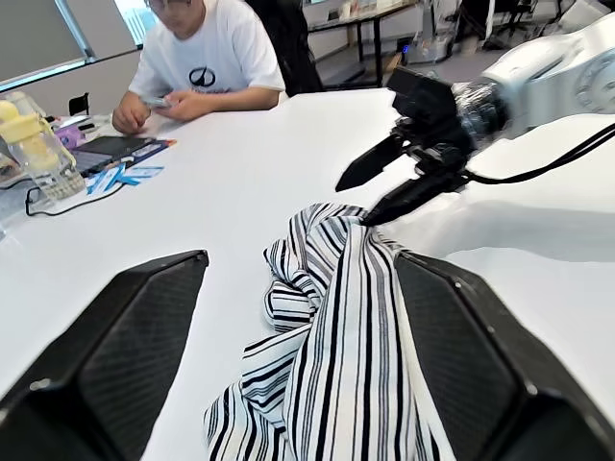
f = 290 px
the shirt near (336,327) → point (163,339) length: 15.8 centimetres
nearer item, point (163,339) vs point (425,134): point (163,339)
the shirt near (336,327) distance from lens: 21.5 centimetres
distance from point (23,131) to point (425,134): 67.8 centimetres
point (23,131) camera distance: 51.6 centimetres
depth difference (point (274,299) farther than point (332,370)): 7.2 centimetres
camera proximity point (344,391) vs point (228,56): point (344,391)
